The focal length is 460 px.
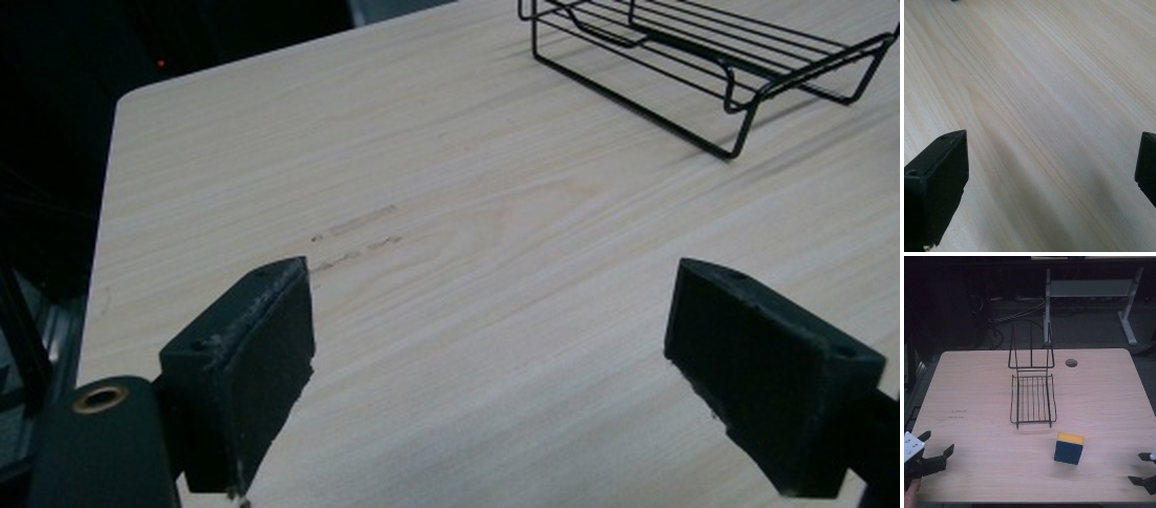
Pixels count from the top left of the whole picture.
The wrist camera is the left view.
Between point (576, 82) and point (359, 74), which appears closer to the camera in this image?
point (576, 82)

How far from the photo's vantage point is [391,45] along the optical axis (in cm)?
44.1

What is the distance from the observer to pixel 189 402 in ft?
0.218

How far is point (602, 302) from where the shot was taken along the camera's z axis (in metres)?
0.208

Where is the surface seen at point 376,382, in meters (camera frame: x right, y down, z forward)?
(-0.031, 0.054, 0.193)

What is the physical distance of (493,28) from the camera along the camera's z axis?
44.1 cm

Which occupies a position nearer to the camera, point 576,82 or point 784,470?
point 784,470

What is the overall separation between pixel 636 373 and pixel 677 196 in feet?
0.383

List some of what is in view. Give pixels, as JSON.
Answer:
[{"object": "rack", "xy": [711, 65]}]

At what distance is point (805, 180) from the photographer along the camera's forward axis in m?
0.248

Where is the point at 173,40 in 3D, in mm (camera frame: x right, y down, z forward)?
(-722, -557, 1189)

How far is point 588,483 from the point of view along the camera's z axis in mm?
156

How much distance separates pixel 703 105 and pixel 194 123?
1.269 feet

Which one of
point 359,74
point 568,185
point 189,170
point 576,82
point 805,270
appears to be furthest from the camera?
point 359,74

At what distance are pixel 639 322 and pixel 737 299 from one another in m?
0.124

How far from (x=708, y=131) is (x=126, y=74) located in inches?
55.90

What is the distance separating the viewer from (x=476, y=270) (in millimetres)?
230

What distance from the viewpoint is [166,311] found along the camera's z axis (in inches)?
9.22
